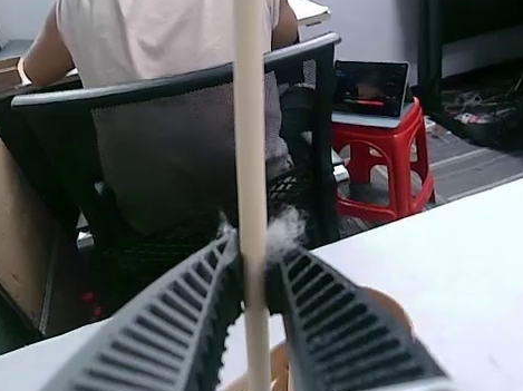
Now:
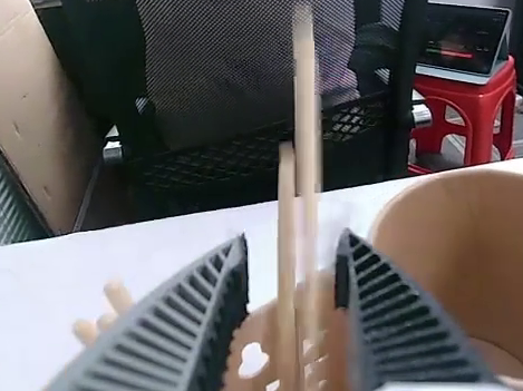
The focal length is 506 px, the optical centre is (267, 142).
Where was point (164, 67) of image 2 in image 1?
[124, 166]
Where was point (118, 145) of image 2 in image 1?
[89, 235]
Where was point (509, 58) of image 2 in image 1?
[414, 100]
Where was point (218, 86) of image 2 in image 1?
[171, 175]
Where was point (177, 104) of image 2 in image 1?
[138, 194]
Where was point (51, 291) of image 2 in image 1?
hidden
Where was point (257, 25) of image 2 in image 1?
[198, 125]
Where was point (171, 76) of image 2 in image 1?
[130, 173]
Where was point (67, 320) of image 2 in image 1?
hidden
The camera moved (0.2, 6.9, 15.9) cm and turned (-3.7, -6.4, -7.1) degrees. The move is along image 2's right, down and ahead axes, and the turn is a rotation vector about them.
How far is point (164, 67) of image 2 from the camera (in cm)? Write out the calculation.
Match in image 1: (124, 166)
Lens distortion: small
With the camera's turn undone = (124, 166) rotated by (3.7, 6.4, 7.1) degrees = (183, 119)
Shift in y = 119 - 67 = 52 px
Pixels from centre = 119 - 142 = -23 px
Depth = (focal length * move down - pixels from centre * move ahead) / shift = (506 * 6.9 - (-23) * 15.9) / 52 = (3491.4 - (-365.7)) / 52 = 3857.1 / 52 = 74.2 cm
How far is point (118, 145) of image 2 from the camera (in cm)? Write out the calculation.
Match in image 1: (89, 235)
Lens distortion: small
With the camera's turn undone = (89, 235) rotated by (3.7, 6.4, 7.1) degrees = (144, 181)
Shift in y = 181 - 145 = 36 px
Pixels from centre = 181 - 142 = 39 px
Depth = (focal length * move down - pixels from centre * move ahead) / shift = (506 * 6.9 - 39 * 15.9) / 36 = (3491.4 - 620.1) / 36 = 2871.3 / 36 = 79.8 cm
